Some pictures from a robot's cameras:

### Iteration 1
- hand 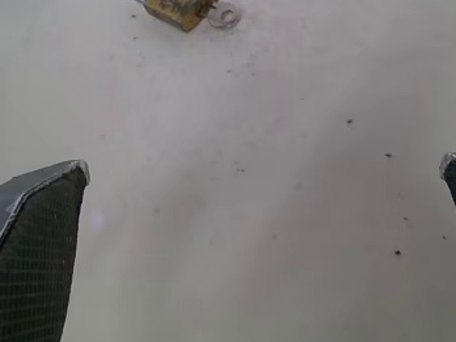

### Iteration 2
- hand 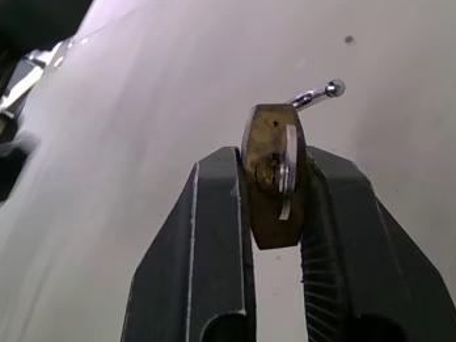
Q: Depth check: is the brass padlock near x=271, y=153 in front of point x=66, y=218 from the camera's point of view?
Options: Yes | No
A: Yes
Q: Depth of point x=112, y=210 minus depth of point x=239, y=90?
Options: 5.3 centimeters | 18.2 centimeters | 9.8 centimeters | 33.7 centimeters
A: 5.3 centimeters
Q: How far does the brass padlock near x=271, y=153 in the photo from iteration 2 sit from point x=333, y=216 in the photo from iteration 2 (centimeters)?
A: 2.0 centimeters
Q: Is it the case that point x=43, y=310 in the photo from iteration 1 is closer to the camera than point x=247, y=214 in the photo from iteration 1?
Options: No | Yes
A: Yes
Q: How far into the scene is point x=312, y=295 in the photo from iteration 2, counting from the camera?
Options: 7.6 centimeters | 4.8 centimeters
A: 7.6 centimeters
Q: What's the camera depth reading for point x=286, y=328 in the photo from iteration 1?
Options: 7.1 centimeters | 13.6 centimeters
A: 13.6 centimeters
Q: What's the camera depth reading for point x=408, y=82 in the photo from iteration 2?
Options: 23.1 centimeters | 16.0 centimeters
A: 16.0 centimeters
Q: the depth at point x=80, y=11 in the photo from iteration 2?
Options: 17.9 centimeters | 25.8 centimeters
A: 17.9 centimeters
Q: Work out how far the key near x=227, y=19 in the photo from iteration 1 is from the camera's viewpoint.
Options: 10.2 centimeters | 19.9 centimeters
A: 19.9 centimeters
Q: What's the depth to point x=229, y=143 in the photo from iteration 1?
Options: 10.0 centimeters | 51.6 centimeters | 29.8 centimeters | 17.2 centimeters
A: 17.2 centimeters
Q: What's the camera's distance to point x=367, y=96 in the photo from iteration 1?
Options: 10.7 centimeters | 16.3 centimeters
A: 16.3 centimeters
